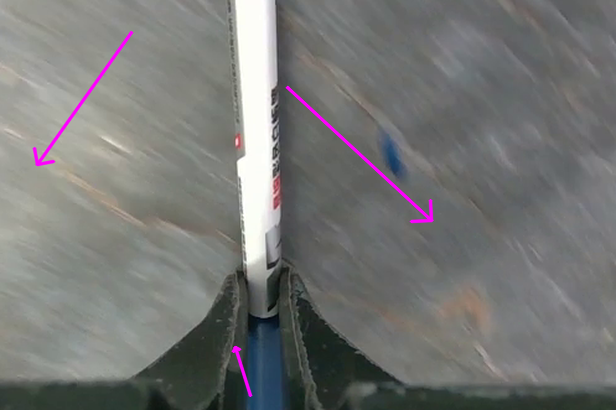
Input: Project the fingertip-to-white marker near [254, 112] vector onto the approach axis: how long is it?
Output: About 1.7 cm.
